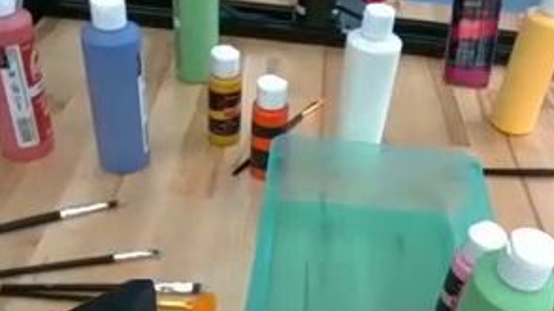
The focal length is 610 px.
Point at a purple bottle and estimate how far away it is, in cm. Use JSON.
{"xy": [110, 32], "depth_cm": 49.2}
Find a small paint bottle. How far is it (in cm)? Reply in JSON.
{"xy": [268, 127], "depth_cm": 55.5}
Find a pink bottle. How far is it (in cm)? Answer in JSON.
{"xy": [0, 23], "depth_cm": 49.2}
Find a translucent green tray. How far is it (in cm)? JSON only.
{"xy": [374, 208], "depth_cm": 58.0}
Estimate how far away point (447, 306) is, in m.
0.46
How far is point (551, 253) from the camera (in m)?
0.32
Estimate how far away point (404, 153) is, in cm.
54.4
